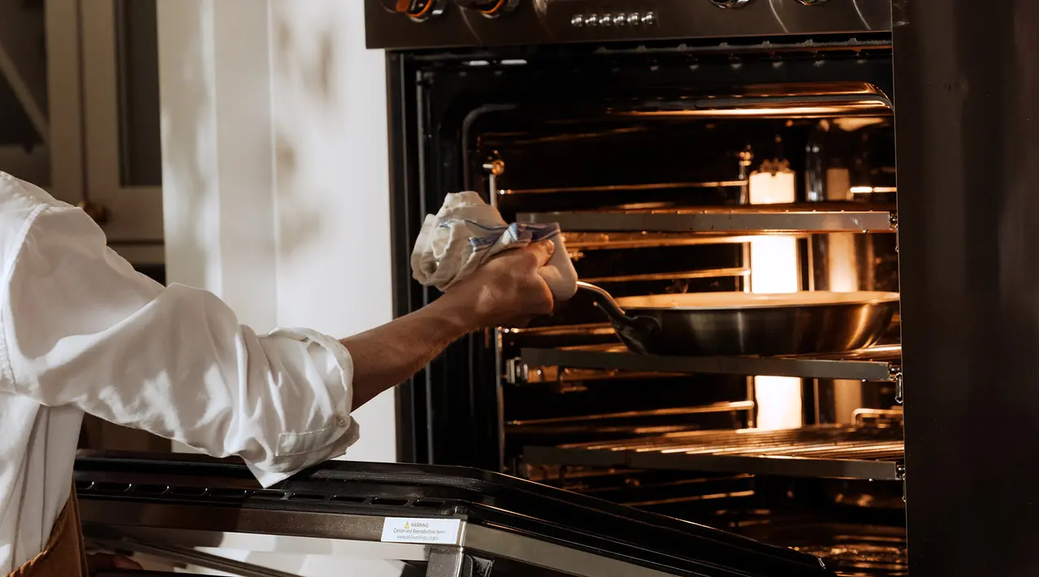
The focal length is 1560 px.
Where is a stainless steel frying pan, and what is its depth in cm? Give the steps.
Position in the image: (746, 322)
Edge pixels: (612, 322), (890, 322)
Apparent span = 890 - 612 = 278 px
Physical span: about 29.2 cm
Distance = focal length * physical span / apparent span = 1560 * 29.2 / 278 = 163.9 cm
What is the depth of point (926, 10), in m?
1.421
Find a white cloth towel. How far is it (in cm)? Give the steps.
Position in the image: (480, 243)
Edge pixels: (420, 235), (570, 258)
Apparent span = sqrt((570 - 420)^2 + (258 - 235)^2) = 152 px
Physical span: about 15.1 cm
Distance = focal length * physical span / apparent span = 1560 * 15.1 / 152 = 155.0 cm
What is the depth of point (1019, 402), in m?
1.418
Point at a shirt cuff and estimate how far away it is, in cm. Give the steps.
Position in the image: (323, 437)
Edge pixels: (290, 476), (336, 339)
Apparent span = sqrt((336 - 290)^2 + (476 - 339)^2) = 145 px
Physical span: about 12.5 cm
Distance = focal length * physical span / apparent span = 1560 * 12.5 / 145 = 134.5 cm
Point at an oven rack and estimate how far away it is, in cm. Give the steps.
Position in the image: (748, 454)
Edge pixels: (523, 454), (904, 454)
Apparent span = 904 - 523 = 381 px
Physical span: about 41.4 cm
Distance = focal length * physical span / apparent span = 1560 * 41.4 / 381 = 169.5 cm
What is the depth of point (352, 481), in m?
1.352
